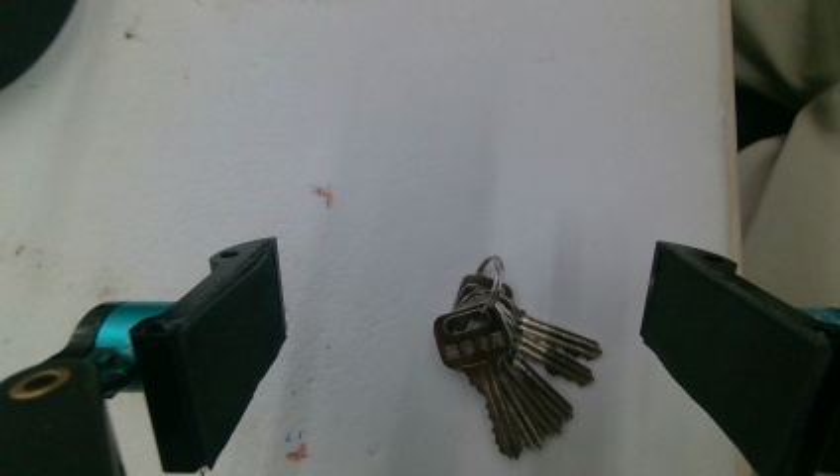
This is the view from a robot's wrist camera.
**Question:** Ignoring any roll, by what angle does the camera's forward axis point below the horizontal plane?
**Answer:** 75°

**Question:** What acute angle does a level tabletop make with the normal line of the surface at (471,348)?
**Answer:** 84°

